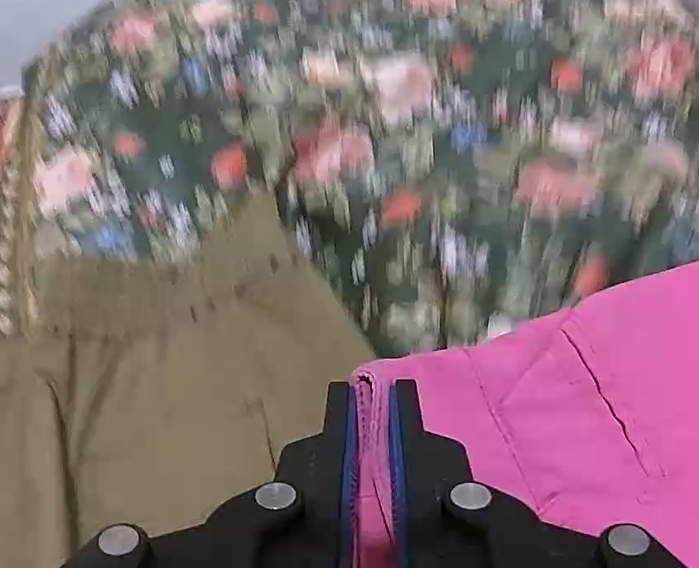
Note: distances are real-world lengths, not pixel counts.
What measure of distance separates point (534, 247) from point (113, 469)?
0.228 metres

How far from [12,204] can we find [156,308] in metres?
0.169

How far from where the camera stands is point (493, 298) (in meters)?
0.183

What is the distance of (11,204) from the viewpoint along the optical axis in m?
0.322

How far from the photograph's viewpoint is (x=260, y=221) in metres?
0.263

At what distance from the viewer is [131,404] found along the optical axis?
0.247 m

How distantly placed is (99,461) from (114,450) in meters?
0.012

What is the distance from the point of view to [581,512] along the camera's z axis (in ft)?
0.334

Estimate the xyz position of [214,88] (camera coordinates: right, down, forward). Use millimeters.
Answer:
(-99, -140, 339)

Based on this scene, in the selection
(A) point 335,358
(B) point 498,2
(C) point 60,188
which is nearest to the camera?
(A) point 335,358

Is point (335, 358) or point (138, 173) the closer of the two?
point (335, 358)

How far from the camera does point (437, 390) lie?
124 mm

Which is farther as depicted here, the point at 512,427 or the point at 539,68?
the point at 539,68

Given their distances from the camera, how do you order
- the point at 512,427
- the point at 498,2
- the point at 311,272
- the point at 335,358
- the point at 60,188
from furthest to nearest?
the point at 498,2 > the point at 60,188 > the point at 311,272 > the point at 335,358 > the point at 512,427

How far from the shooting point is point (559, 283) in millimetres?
172

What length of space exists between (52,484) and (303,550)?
224mm

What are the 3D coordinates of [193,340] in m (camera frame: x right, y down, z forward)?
(-0.081, 0.029, 0.253)

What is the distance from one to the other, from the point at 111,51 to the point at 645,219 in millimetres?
405

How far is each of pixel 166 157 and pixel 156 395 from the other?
0.593 feet

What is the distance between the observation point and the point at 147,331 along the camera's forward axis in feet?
0.877

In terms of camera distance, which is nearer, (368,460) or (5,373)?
(368,460)

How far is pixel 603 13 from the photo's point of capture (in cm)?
33.9

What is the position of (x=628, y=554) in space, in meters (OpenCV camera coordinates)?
(0.039, 0.039, 0.057)
